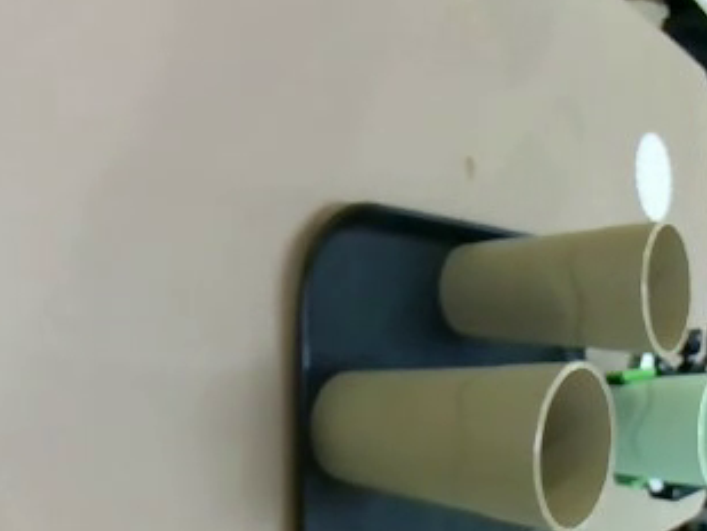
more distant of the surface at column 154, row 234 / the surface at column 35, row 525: the surface at column 154, row 234
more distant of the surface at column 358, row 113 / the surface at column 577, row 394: the surface at column 358, row 113
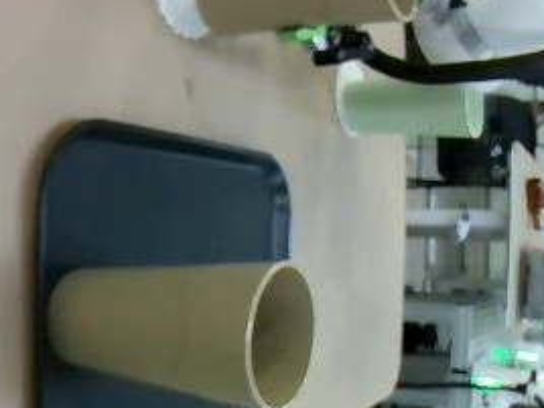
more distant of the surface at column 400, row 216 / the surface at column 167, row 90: the surface at column 400, row 216
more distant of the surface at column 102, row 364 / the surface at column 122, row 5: the surface at column 122, row 5
